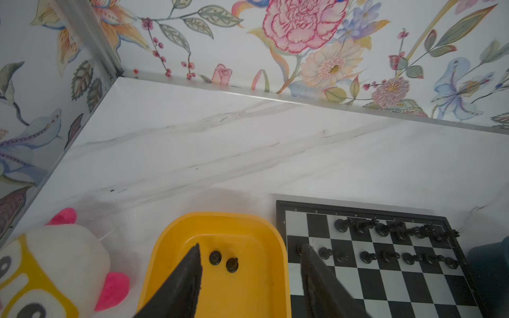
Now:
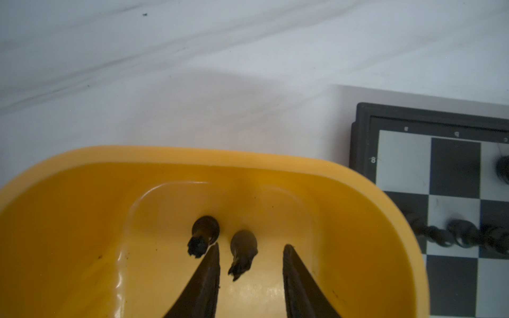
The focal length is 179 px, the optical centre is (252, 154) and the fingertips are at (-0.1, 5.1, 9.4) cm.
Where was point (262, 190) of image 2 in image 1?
[241, 238]
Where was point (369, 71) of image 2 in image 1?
[284, 187]
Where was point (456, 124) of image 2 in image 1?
[315, 208]
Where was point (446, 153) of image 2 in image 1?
[313, 219]
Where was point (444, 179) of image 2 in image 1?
[314, 230]
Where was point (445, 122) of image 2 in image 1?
[311, 207]
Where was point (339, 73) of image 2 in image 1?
[272, 189]
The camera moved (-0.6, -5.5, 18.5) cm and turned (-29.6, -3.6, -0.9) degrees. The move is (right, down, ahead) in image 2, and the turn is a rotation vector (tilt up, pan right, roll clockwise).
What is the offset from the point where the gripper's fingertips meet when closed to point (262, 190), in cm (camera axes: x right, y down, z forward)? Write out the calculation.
Match in image 1: (241, 238)
Lens distortion: small, but non-square pixels can throw off triangulation
Depth by eye ≈ 12.4 cm
Right of the camera = (x − centre x) × depth / focal length = (262 − 252) × 12.4 / 179 = 0.7 cm
Down from the camera = (y − centre y) × depth / focal length = (190 − 154) × 12.4 / 179 = 2.5 cm
Offset = (right, down, depth) − fingertips = (0.7, 2.5, 12.4) − (-0.1, 5.1, 9.4) = (0.8, -2.6, 3.0) cm
Between the fingers? no
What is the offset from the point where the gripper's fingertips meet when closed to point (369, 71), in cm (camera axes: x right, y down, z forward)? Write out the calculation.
Match in image 1: (284, 187)
Lens distortion: small
Corrected for the turn = (284, 187) rotated by (29.6, 3.6, 0.9) degrees = (298, 92)
Shift in x = 298 − 369 = -71 px
Pixels from centre = 298 − 252 = 46 px
Depth = (focal length × move right − pixels from centre × move ahead) / shift = (179 × (-0.6) − 46 × 18.5) / (-71) = (-107.4 − 851) / (-71) = -958.4 / (-71) = 13.5 cm
Right of the camera ≈ 8.9 cm
Down from the camera ≈ -5.9 cm
Offset = (right, down, depth) − fingertips = (8.9, -5.9, 13.5) − (-0.1, 5.1, 9.4) = (9.0, -11.0, 4.1) cm
Between the fingers? no
